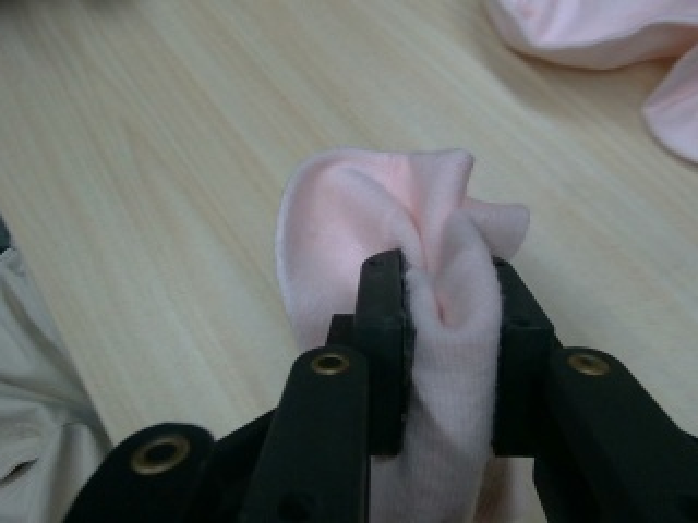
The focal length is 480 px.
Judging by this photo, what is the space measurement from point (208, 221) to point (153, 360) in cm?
6.0

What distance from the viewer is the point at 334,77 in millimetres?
218

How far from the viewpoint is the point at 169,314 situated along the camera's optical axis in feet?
0.64

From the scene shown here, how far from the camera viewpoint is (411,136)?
0.20 m

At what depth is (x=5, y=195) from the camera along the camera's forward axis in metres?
0.23

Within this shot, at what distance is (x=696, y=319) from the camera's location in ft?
0.50

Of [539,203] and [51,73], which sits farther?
[51,73]

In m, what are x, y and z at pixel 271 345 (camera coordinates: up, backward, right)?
(-0.031, -0.181, -0.028)

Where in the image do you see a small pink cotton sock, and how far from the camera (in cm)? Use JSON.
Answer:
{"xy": [411, 219], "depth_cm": 11.7}

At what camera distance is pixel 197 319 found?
7.52 inches

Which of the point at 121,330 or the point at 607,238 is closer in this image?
the point at 607,238

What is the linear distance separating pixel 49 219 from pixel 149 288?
0.06 metres

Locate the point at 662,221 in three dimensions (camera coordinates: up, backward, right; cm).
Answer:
(1.5, -16.6, 11.7)

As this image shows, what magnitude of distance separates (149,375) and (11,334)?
0.13 metres

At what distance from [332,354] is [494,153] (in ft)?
0.47

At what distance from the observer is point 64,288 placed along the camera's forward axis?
208mm

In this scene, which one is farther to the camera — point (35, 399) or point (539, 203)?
point (35, 399)

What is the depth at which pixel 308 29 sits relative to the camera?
0.757ft
